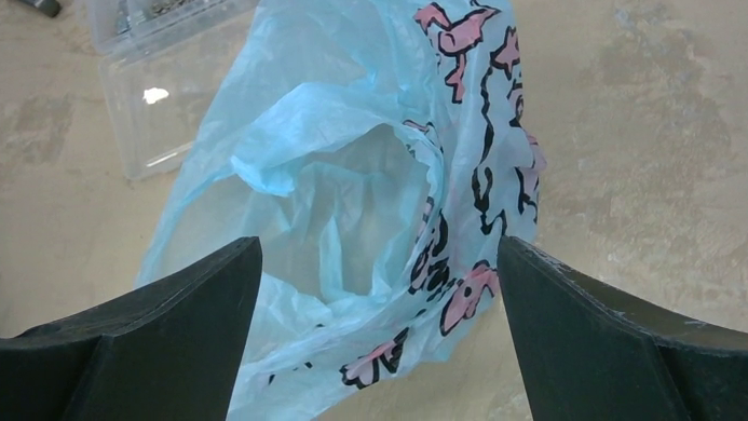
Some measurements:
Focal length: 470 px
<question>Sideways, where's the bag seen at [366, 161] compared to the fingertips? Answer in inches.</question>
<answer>From here, 0.5 inches to the left.</answer>
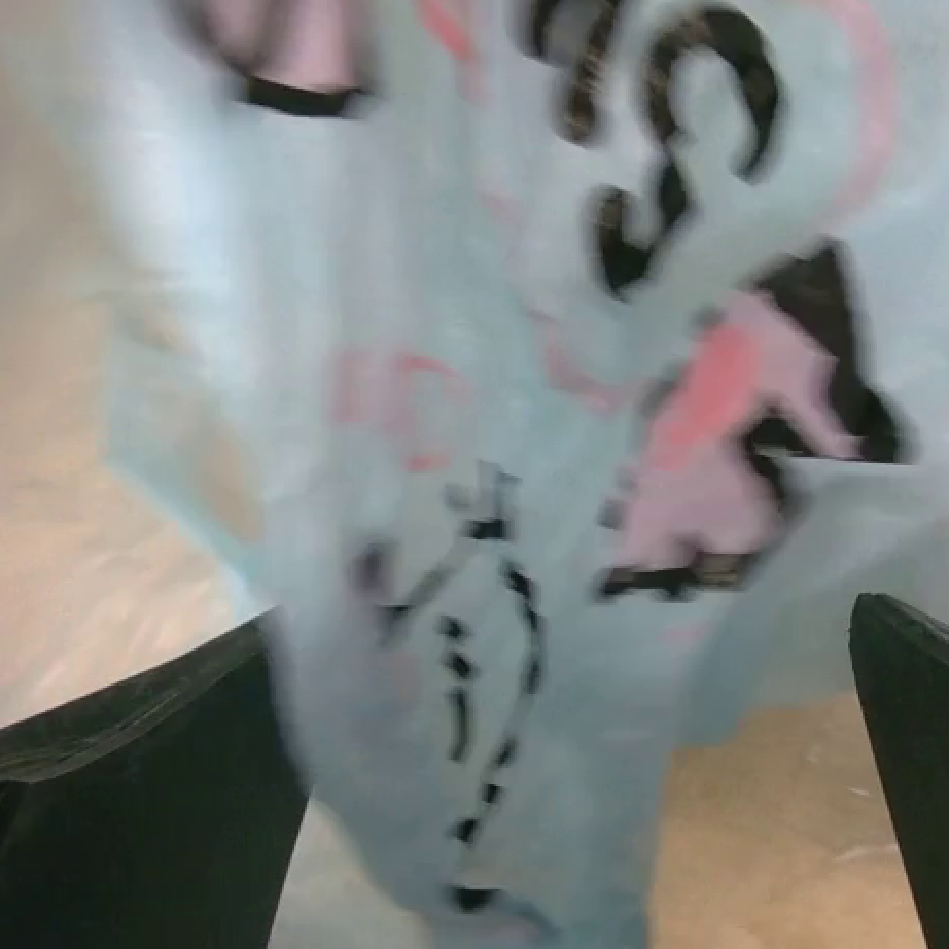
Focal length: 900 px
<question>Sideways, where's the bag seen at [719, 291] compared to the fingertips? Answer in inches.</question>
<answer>From here, 1.0 inches to the right.</answer>
